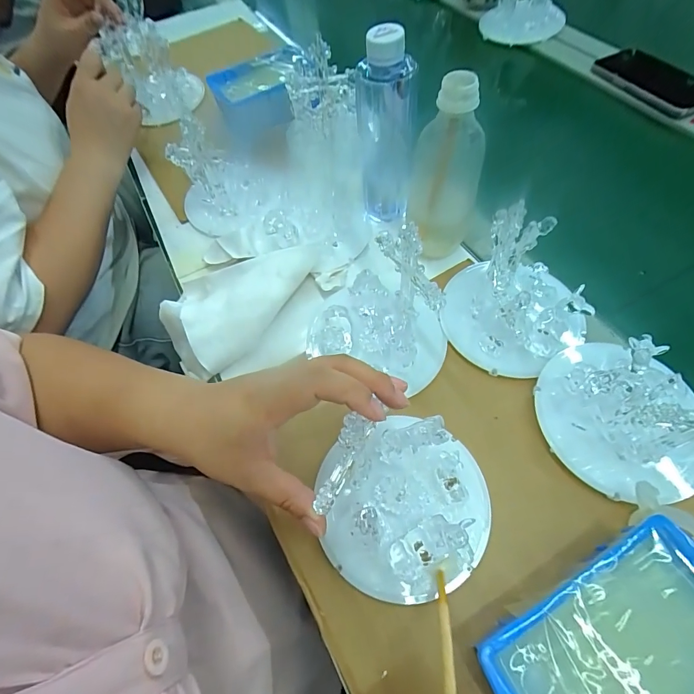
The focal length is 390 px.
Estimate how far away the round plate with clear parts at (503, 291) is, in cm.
36.3
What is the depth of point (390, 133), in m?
0.359
